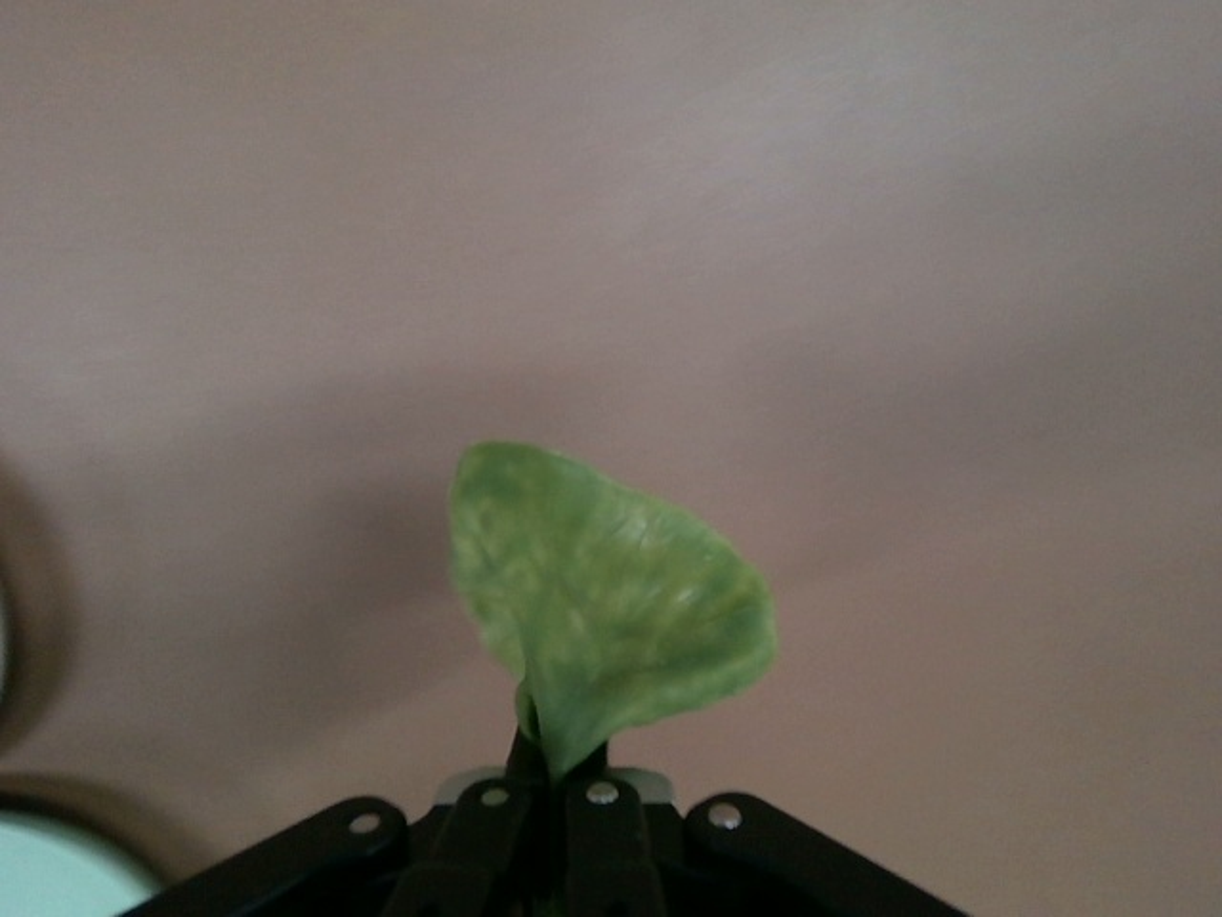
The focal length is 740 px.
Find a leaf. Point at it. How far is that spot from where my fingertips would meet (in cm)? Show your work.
Where the fingertips would meet: pixel (566, 730), depth ≈ 16.4 cm
Leaf: pixel (625, 612), depth ≈ 13.5 cm
Ahead = object depth − fingertip depth = 13.5 − 16.4 = -2.9 cm
Right of the fingertips ≈ 1.3 cm
Down from the fingertips ≈ -3.2 cm
Total distance = √(ahead² + right² + down²) = √((-2.9)² + 1.3² + (-3.2)²) = 4.5 cm
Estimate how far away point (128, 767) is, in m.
0.342
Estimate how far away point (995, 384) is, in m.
0.328
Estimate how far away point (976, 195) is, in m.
0.307
